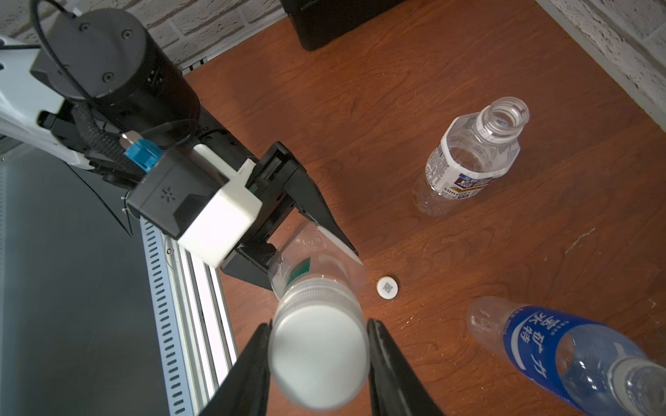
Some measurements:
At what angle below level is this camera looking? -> 75°
